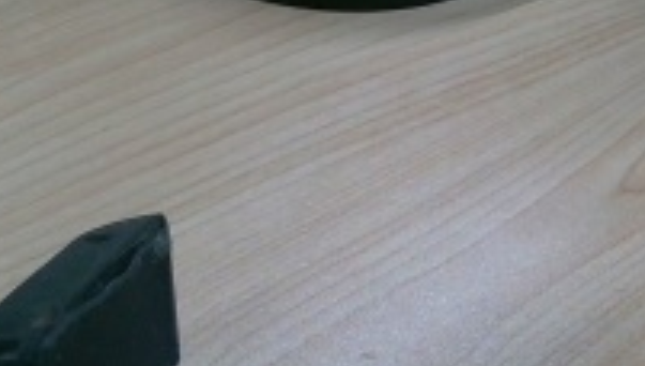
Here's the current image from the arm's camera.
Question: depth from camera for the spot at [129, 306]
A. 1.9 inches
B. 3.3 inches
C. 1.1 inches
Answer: B

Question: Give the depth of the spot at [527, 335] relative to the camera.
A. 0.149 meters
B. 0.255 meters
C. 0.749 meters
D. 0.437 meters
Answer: A

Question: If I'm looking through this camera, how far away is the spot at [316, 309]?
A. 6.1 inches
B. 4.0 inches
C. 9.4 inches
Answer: A

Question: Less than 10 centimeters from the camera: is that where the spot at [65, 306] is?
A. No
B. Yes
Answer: B

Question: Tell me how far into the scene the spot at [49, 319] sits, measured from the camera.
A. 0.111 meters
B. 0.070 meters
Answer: B

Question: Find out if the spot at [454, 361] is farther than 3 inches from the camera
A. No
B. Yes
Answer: B

